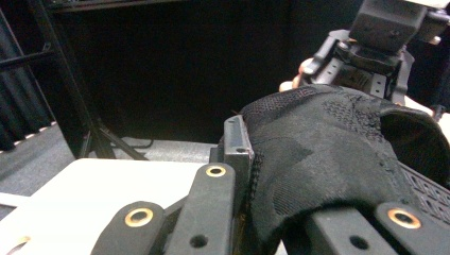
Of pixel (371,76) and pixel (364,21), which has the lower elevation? pixel (371,76)
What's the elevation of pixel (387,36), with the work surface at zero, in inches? approx. 11 inches
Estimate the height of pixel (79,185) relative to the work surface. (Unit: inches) approx. 0 inches
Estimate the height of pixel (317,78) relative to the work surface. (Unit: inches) approx. 10 inches
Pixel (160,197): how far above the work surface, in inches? approx. 0 inches
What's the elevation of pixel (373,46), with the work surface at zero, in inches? approx. 11 inches
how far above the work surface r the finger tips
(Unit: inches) approx. 10 inches
